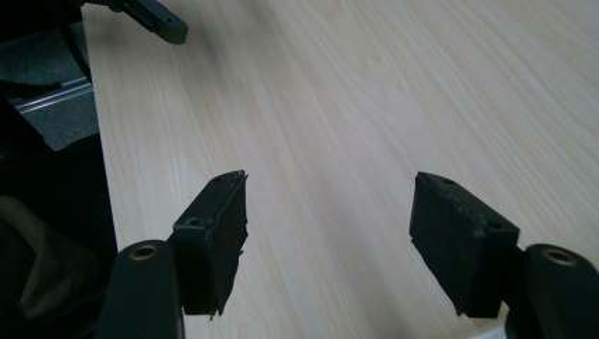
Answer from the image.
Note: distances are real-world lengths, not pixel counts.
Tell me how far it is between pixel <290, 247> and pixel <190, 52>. 0.217 metres
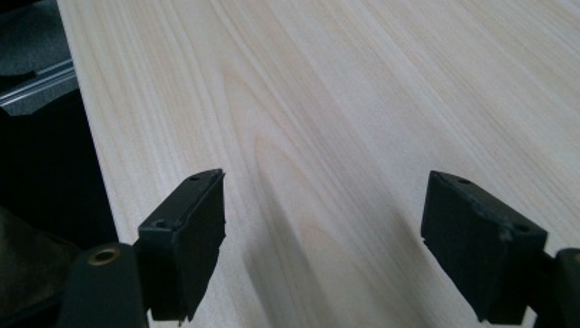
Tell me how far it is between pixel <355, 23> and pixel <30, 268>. 0.249 metres
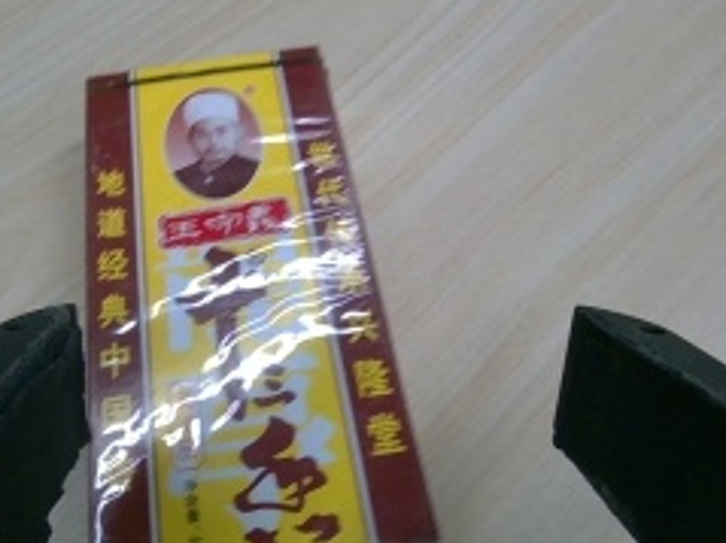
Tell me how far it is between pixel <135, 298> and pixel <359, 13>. 0.127 metres
